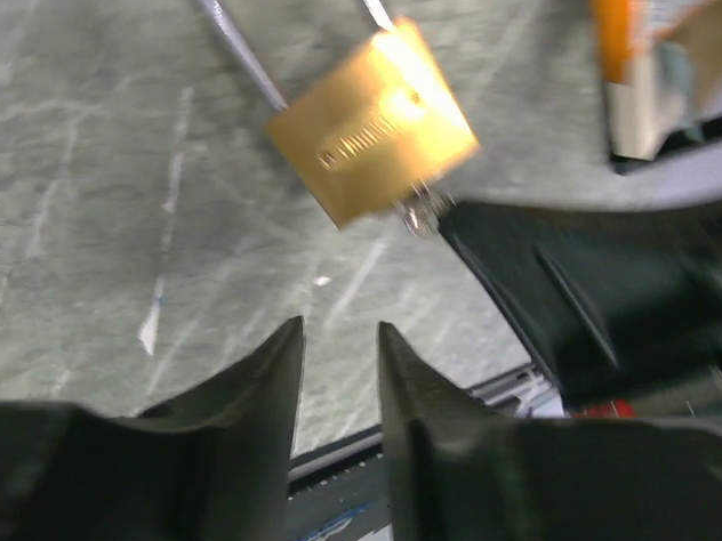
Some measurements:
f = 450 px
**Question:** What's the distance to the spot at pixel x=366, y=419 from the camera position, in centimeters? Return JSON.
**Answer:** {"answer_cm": 34}

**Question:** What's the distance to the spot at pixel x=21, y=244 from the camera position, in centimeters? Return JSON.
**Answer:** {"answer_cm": 14}

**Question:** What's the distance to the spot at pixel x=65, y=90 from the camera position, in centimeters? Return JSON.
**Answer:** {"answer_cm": 13}

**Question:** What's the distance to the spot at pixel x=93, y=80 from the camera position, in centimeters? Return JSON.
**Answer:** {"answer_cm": 13}

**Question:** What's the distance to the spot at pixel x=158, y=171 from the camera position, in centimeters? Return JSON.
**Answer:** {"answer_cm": 16}

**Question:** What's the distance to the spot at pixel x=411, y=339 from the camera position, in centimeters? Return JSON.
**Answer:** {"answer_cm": 33}

